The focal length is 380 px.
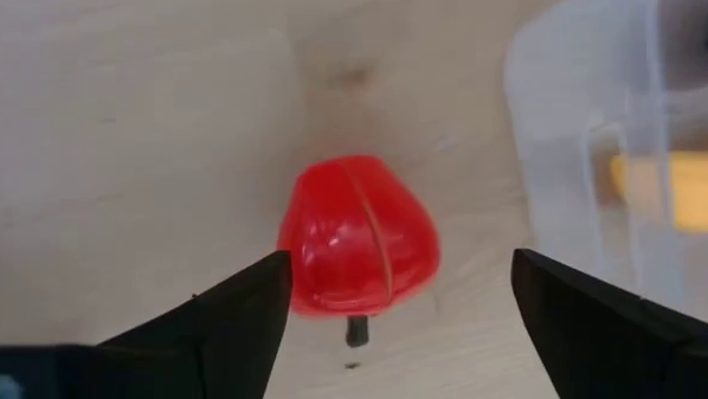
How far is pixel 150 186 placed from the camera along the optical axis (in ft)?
0.511

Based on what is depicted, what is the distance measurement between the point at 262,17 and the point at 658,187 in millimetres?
168

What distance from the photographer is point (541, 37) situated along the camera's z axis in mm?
156

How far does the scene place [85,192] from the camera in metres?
0.154

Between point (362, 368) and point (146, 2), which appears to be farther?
point (362, 368)

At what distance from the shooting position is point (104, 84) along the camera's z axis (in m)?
0.146

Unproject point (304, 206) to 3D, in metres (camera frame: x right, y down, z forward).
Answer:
(-0.016, 0.002, 0.123)

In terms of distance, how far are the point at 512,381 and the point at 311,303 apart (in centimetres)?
13.5

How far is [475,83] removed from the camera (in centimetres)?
15.8

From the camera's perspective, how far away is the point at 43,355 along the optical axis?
3.5 centimetres

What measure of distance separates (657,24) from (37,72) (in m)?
0.249

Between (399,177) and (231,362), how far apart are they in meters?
0.110

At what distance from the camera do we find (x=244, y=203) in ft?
0.527

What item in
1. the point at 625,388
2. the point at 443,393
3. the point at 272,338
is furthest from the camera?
the point at 443,393

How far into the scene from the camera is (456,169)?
16.6 cm

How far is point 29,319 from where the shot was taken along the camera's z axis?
165 millimetres

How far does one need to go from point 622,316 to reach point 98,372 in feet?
0.253

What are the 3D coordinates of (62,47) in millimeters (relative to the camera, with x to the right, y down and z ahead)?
(-107, -56, 142)

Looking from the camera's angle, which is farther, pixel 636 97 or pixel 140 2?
pixel 636 97

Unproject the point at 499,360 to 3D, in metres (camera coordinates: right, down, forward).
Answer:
(0.074, 0.082, 0.192)

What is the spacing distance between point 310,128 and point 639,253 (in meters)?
0.171

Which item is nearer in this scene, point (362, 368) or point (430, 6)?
point (430, 6)

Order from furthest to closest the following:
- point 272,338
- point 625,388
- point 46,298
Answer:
1. point 46,298
2. point 272,338
3. point 625,388
